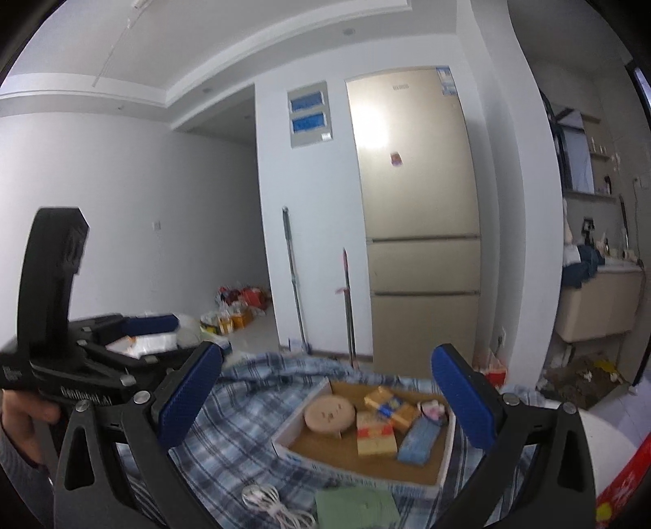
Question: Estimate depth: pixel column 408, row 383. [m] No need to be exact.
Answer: Approximately 0.42 m.

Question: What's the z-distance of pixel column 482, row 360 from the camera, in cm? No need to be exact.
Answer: Roughly 121 cm from the viewpoint.

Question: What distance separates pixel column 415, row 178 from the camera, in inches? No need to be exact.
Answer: 39 in, roughly.

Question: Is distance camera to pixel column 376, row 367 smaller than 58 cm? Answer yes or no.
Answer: no

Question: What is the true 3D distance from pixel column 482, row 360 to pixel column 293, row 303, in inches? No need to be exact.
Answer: approx 58 in

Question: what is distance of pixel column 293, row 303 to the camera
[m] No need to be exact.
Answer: Close to 2.01 m.

